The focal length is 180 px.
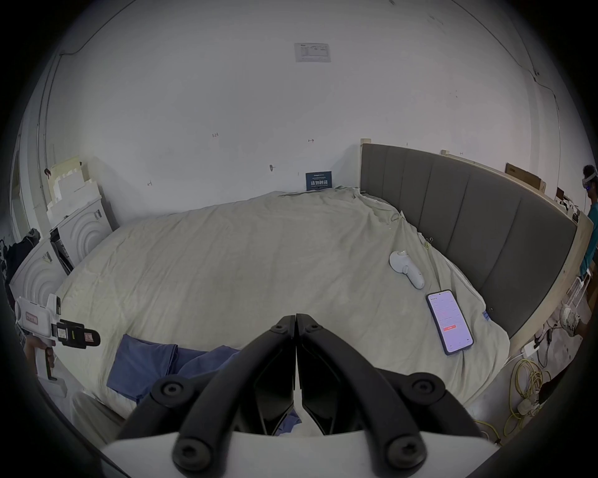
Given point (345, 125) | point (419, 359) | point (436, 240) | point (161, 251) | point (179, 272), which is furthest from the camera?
point (345, 125)

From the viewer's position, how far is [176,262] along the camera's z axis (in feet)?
1.78

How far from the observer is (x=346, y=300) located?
385 mm

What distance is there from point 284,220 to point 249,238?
0.18 metres

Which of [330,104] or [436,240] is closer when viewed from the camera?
[436,240]

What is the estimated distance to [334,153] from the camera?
1.07 metres

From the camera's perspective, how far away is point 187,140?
2.983 feet

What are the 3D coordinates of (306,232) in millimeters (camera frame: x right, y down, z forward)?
(23, -24, 637)

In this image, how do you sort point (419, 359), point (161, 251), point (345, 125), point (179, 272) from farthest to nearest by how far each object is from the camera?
point (345, 125) → point (161, 251) → point (179, 272) → point (419, 359)

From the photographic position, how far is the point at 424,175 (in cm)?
48.0

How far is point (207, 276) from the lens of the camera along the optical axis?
48.2 centimetres

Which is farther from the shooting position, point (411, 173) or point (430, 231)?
point (411, 173)

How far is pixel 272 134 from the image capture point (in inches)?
38.41

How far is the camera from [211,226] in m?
0.78

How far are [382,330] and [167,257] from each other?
2.468 ft

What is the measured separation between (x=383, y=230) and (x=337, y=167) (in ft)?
2.30

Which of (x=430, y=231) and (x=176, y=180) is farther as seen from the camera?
(x=176, y=180)

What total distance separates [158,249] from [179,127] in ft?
2.76

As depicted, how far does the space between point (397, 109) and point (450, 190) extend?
0.99 metres

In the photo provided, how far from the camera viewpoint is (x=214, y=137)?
3.058 ft

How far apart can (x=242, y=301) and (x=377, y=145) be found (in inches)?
36.83

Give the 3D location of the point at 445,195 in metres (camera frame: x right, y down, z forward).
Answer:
(0.430, -0.129, 0.395)

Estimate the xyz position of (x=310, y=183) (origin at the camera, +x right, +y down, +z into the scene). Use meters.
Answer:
(0.074, -0.379, 1.164)
